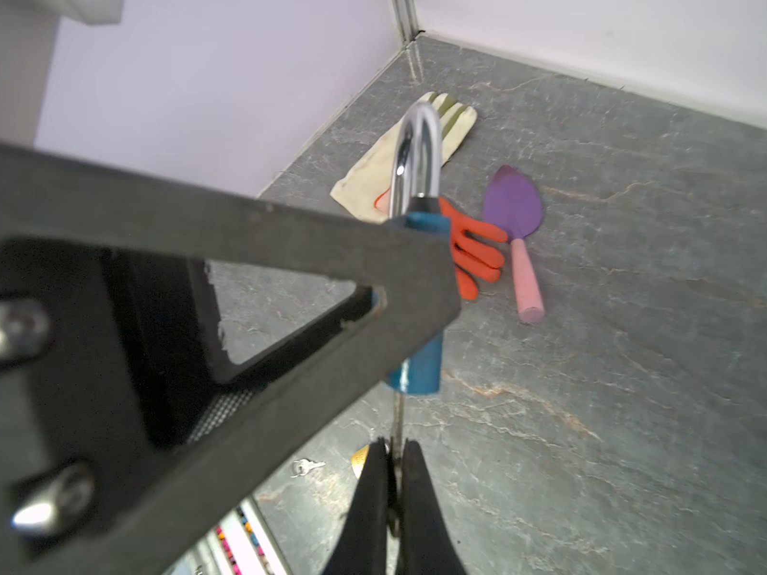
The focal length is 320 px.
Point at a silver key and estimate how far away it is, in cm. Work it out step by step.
Position in the image: (301, 465)
Endpoints: (290, 469), (325, 464)
Size in the image = sqrt((325 - 290)^2 + (469 - 464)^2) = 35 px
Actual size: about 4.3 cm
Depth = focal length * actual size / size in the image = 320 * 4.3 / 35 = 39.3 cm
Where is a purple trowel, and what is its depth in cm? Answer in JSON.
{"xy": [512, 210], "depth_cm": 42.5}
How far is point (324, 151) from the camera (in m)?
0.599
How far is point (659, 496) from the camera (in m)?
0.278
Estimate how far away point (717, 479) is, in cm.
27.3
